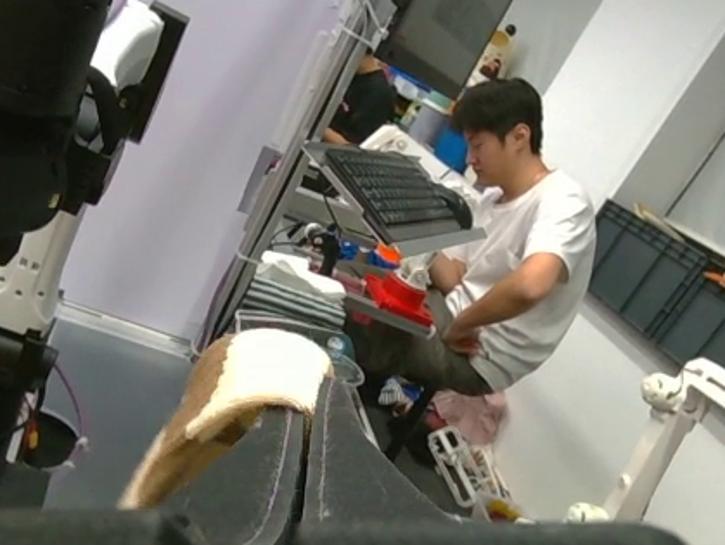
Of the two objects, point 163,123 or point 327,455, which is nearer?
point 327,455

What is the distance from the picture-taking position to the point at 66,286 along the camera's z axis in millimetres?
972

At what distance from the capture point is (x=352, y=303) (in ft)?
4.98

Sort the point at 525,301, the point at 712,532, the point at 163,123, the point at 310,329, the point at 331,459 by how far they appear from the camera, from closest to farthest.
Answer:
the point at 331,459 < the point at 163,123 < the point at 310,329 < the point at 525,301 < the point at 712,532

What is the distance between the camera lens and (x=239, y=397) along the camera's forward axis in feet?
0.39

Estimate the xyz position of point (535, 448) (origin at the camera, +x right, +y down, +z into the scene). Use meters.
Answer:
(0.700, 0.717, 2.731)

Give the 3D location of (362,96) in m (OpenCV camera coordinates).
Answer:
(-0.002, -0.730, 2.850)

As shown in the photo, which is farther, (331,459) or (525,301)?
(525,301)

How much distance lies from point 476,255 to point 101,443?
1.30 meters

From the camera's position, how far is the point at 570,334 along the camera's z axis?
277.1cm

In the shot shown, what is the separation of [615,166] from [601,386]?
101.8cm

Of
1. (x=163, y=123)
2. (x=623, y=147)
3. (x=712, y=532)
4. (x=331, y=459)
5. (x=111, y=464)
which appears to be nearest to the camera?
(x=331, y=459)

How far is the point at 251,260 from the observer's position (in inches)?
37.77

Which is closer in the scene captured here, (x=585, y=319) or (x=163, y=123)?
(x=163, y=123)

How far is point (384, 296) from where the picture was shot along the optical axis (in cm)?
161.7

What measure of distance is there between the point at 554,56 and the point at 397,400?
2357mm

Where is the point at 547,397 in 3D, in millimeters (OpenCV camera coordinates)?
(755, 511, 2766)

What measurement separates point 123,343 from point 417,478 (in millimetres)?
1910

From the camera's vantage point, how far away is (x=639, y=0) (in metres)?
3.21

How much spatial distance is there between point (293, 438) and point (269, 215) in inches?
33.46

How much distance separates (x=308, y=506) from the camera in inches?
3.09

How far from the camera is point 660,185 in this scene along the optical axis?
2.96 m

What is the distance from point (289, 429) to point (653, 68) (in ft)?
10.81
